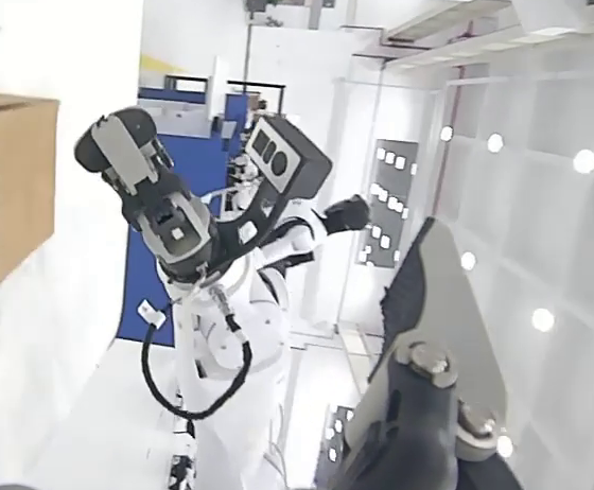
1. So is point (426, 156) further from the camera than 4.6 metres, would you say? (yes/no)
Yes
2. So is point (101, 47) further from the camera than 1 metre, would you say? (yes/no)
No
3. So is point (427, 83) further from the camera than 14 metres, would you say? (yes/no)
No
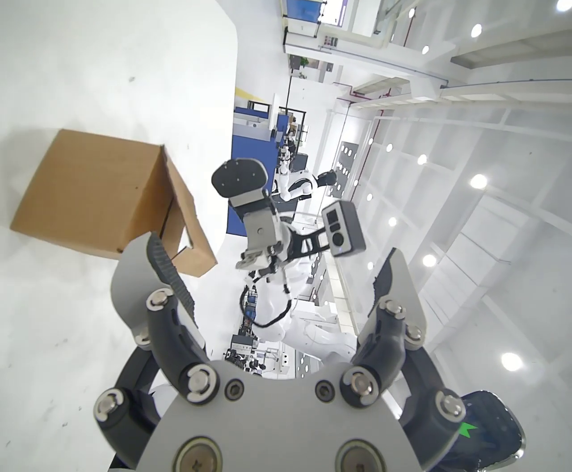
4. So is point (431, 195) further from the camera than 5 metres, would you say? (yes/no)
Yes
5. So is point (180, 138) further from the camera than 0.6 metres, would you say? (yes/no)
No
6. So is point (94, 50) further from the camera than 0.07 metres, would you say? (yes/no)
Yes
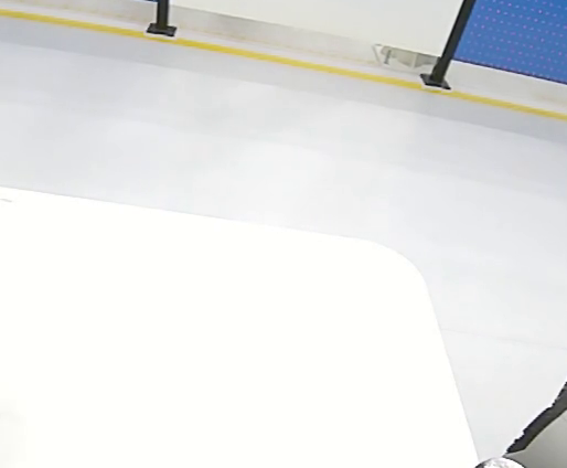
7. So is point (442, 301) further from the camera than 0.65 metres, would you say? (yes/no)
Yes
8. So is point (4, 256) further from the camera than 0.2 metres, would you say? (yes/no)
Yes
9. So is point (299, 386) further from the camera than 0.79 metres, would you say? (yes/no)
No
